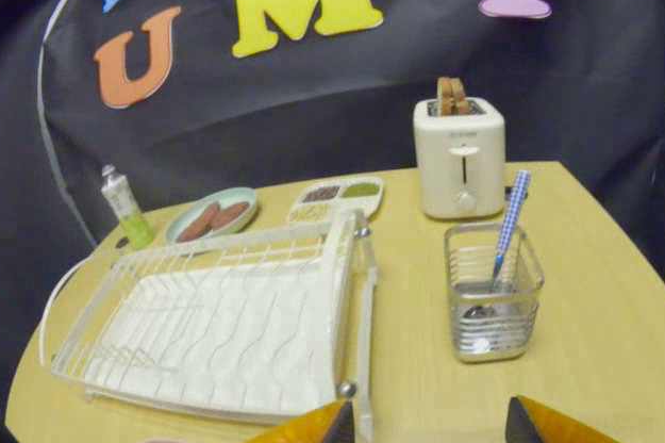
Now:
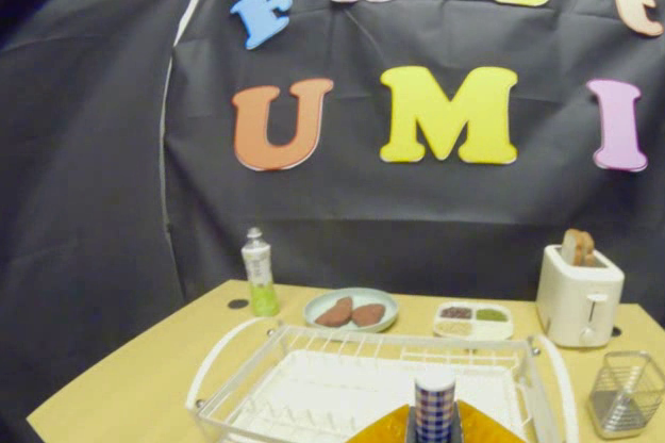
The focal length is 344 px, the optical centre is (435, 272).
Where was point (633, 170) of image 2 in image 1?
[533, 18]
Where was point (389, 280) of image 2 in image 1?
[266, 172]
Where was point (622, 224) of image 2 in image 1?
[533, 75]
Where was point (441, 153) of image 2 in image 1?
[296, 34]
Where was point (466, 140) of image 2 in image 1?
[321, 14]
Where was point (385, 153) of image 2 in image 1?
[237, 50]
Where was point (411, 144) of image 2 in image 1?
[262, 34]
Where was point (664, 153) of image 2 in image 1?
[576, 6]
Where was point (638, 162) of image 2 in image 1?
[539, 9]
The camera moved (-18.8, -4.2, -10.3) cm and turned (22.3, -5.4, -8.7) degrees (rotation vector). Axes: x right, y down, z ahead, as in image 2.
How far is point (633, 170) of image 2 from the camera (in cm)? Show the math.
Match in image 1: (533, 18)
Lens distortion: too large to triangulate
Depth ≈ 79.4 cm
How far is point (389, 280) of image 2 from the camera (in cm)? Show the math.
Match in image 1: (266, 172)
Lens distortion: too large to triangulate
Depth ≈ 93.0 cm
